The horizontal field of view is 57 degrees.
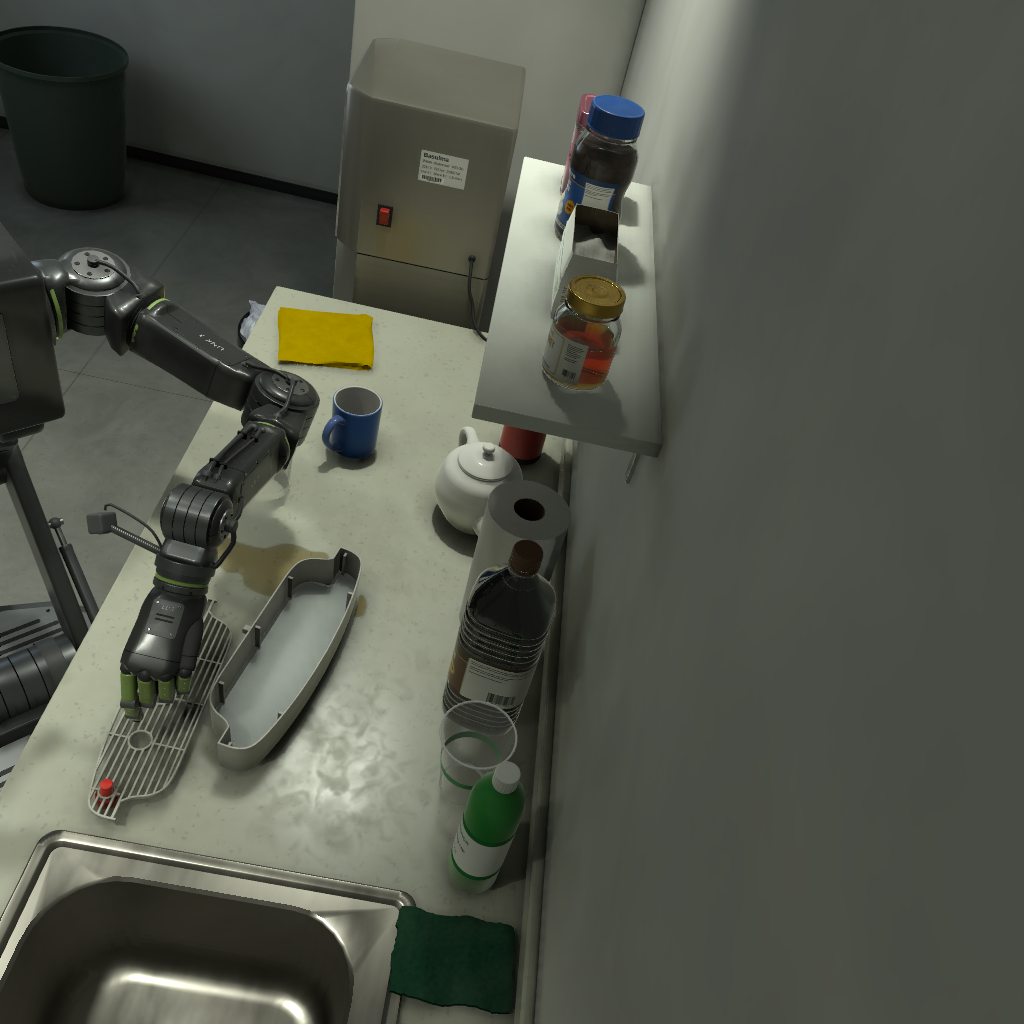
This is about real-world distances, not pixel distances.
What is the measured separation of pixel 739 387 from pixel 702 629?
18.3 centimetres

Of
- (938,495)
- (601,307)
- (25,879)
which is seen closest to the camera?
(938,495)

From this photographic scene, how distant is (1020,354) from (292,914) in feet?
3.101

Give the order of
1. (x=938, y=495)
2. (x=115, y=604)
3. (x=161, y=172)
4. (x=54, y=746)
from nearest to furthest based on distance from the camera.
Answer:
(x=938, y=495) → (x=54, y=746) → (x=115, y=604) → (x=161, y=172)

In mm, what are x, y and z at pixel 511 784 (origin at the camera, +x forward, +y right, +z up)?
(934, -1, -272)

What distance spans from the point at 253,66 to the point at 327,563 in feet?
9.992

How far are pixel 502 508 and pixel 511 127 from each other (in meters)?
0.876

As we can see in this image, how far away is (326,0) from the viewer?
346.3cm

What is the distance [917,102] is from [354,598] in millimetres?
983

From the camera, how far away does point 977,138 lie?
41.2 cm

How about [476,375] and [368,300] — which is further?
[368,300]

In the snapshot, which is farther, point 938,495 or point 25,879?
point 25,879

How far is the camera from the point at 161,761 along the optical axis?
3.596 ft

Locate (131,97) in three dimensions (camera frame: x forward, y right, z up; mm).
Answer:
(3775, -1537, 1674)

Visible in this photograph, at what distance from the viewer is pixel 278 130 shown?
381.2 cm

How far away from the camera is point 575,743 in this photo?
41.27 inches

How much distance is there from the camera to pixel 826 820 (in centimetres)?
42.0

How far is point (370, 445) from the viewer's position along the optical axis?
1.547m

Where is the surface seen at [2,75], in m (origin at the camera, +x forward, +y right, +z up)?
(3.228, -1.760, 1.508)

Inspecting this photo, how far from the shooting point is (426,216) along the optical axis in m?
1.846

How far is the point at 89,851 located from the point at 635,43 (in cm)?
187.9

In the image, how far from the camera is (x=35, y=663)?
1771 millimetres
